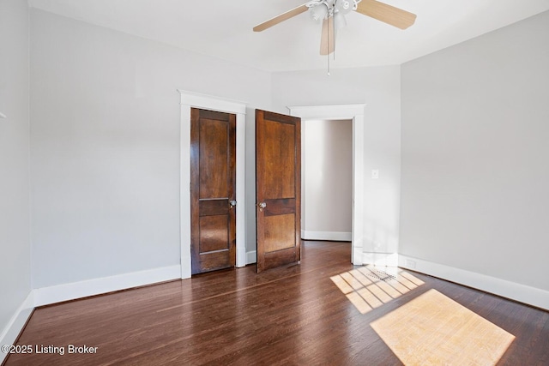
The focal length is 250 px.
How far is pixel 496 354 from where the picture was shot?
1808 mm

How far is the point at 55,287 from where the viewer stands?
99.5 inches

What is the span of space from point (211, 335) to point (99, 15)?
3.21m

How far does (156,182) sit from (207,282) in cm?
137

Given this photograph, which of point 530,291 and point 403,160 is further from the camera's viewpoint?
point 403,160

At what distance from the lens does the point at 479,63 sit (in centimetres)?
290

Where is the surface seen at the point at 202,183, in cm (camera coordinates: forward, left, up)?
(340, 96, 0)

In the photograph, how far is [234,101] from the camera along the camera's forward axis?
3.57 meters

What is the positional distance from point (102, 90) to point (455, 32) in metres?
3.92

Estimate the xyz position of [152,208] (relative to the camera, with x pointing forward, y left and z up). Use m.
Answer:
(3.03, 1.46, -0.31)

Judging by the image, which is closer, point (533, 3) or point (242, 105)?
point (533, 3)

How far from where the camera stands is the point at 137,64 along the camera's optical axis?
2.93 metres

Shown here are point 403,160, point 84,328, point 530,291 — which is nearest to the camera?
point 84,328

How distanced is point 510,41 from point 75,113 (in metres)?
4.62

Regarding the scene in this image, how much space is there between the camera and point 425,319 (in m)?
2.26

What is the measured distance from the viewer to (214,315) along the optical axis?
232 cm

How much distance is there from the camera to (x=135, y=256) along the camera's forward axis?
2928 mm

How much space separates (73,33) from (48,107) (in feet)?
2.66

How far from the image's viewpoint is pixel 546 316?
7.56 feet

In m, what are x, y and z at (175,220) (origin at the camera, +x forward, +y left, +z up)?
(3.17, 1.24, -0.47)

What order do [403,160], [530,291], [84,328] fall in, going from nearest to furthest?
[84,328] → [530,291] → [403,160]

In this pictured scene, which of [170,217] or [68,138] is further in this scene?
[170,217]

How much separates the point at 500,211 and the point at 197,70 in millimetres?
3927
